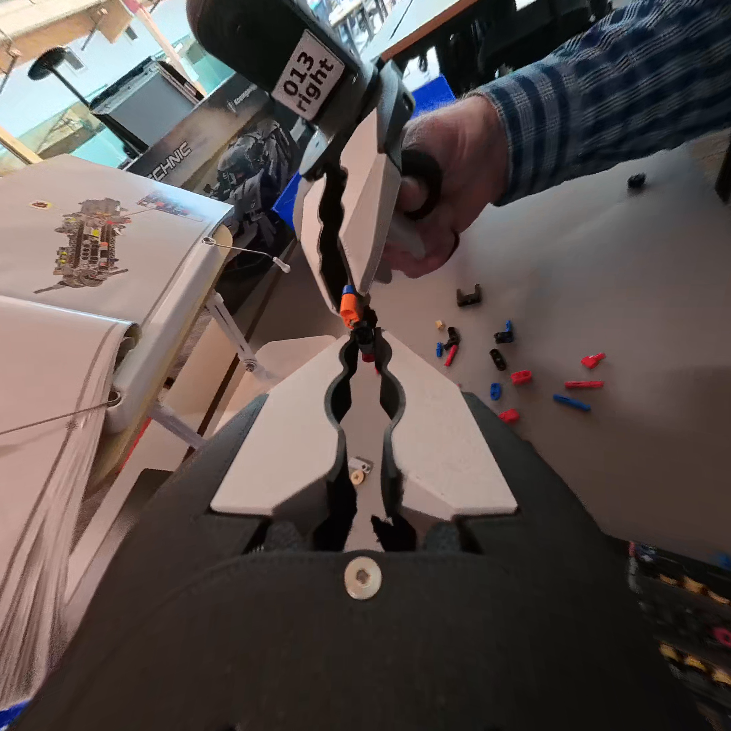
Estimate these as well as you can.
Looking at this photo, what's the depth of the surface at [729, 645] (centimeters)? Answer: 12.4 cm.
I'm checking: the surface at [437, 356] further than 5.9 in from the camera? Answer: Yes.
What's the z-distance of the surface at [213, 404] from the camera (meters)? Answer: 0.477 m.
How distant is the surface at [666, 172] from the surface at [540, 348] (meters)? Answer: 0.231 m.
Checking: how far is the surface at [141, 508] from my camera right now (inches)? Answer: 16.6 in.
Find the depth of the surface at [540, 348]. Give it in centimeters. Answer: 26.8 cm.
